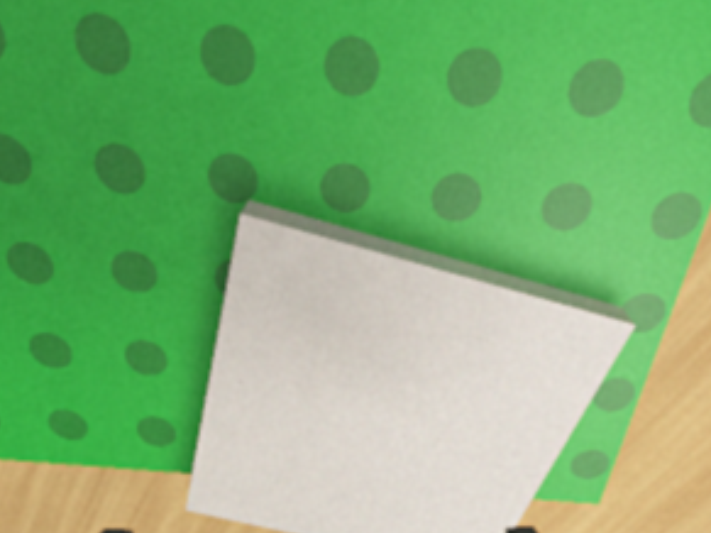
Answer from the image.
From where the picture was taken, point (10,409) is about one hundred seventy-nine millimetres away.
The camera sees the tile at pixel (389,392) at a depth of one hundred fifty-nine millimetres.
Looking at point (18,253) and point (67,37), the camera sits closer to point (67,37).
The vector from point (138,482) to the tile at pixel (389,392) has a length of ninety-four millimetres.
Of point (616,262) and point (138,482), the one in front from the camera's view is point (616,262).
